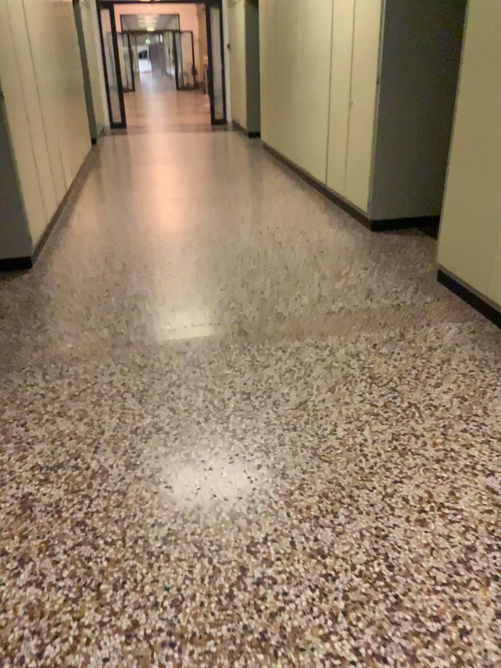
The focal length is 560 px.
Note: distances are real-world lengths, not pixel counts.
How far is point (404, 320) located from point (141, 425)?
5.28 ft

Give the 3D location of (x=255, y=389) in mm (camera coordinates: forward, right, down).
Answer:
(2537, 29, 283)

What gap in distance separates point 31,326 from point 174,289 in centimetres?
91

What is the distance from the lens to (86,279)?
151 inches

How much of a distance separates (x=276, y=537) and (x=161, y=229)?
3480 mm

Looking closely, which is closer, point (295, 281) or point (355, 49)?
point (295, 281)

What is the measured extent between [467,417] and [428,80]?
9.86 feet

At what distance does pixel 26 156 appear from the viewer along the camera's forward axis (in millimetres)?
4043

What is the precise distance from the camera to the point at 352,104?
4.76m

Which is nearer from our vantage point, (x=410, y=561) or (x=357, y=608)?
(x=357, y=608)

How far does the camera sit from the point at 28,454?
7.00 ft

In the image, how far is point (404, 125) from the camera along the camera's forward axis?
432 cm

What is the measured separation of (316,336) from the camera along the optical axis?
9.77ft

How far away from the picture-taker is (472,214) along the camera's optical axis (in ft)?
10.1

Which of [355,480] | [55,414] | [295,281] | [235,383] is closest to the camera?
[355,480]

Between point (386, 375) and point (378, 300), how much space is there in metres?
0.89

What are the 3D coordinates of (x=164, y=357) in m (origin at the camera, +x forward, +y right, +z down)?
(2.81, -0.43, 0.16)

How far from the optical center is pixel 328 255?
13.6 feet

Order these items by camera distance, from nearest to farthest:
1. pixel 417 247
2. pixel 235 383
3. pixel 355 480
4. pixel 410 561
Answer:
pixel 410 561 < pixel 355 480 < pixel 235 383 < pixel 417 247

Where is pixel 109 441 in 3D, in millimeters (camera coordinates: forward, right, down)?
(2201, -553, 452)

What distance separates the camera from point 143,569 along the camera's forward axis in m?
1.65

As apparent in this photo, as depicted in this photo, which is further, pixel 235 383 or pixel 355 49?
pixel 355 49

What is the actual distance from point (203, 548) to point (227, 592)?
179 mm
